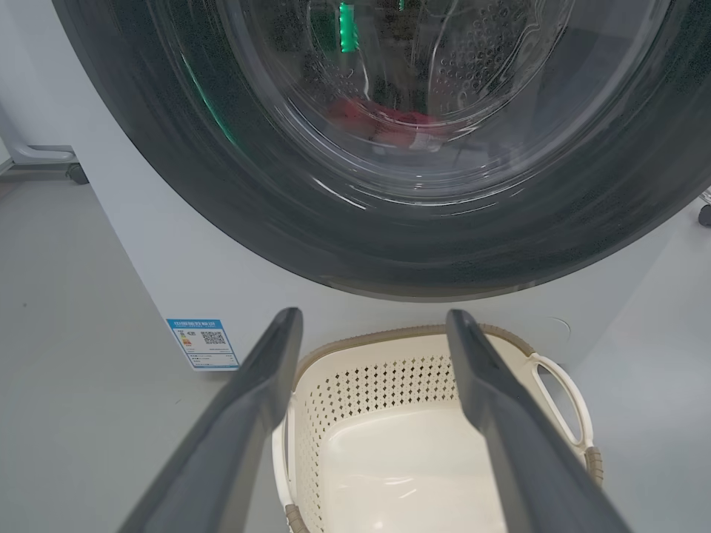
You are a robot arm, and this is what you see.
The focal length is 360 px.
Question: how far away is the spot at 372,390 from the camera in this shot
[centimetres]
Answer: 44.0

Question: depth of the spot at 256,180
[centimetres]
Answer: 28.2

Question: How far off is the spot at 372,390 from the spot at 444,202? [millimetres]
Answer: 248

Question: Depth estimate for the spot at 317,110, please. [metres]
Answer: 0.331

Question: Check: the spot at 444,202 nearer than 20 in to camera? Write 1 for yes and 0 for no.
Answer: 1

